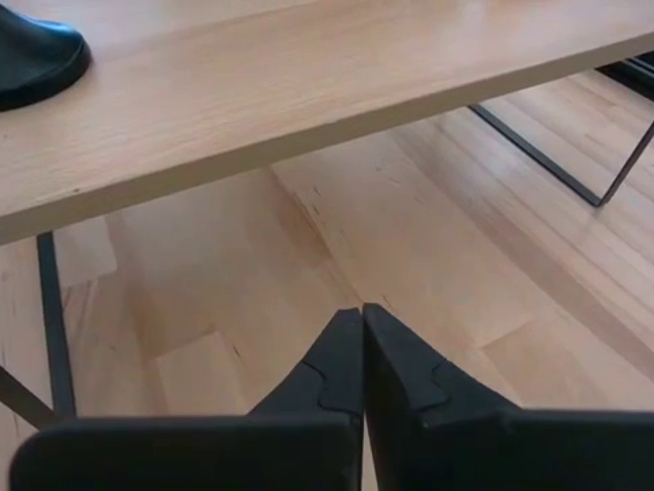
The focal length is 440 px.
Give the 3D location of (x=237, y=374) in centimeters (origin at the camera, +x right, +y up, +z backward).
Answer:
(-5.2, -7.5, -25.7)

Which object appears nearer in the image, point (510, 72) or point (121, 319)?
point (510, 72)

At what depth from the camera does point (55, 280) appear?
0.975 ft

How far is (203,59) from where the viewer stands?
21.0 cm

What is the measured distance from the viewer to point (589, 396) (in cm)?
25.1

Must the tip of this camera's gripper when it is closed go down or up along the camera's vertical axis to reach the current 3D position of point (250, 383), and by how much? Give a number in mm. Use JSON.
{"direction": "down", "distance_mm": 61}

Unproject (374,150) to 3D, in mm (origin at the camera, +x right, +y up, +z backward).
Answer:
(42, 85, -396)

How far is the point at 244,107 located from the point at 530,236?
0.243 m

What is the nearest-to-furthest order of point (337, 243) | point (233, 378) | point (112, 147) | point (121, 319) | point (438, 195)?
1. point (112, 147)
2. point (233, 378)
3. point (121, 319)
4. point (337, 243)
5. point (438, 195)

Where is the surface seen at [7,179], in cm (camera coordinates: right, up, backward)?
(-10.9, 2.3, -14.8)

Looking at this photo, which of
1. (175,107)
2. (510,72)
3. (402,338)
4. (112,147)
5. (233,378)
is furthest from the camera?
(233,378)

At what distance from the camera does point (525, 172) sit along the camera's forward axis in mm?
378

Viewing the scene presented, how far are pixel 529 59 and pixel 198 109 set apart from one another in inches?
6.11

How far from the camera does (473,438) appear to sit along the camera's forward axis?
0.045 metres

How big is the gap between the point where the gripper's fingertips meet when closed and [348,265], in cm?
20.2

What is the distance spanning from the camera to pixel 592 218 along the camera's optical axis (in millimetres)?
343

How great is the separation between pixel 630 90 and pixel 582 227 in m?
0.233

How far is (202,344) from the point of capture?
269 mm

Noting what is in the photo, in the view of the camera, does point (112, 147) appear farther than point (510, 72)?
No

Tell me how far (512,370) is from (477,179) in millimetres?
171

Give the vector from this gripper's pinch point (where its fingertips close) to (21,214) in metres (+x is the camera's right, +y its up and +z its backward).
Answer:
(-0.107, 0.029, -0.030)

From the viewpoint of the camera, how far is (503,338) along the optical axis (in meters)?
0.274

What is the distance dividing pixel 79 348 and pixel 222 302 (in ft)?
0.295

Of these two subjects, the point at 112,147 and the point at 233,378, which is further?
the point at 233,378

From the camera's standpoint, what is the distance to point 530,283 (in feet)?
0.992

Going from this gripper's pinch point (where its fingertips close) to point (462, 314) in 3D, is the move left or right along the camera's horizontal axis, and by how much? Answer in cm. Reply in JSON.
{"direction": "right", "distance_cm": 7.9}

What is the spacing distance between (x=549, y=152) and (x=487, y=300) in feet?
0.608
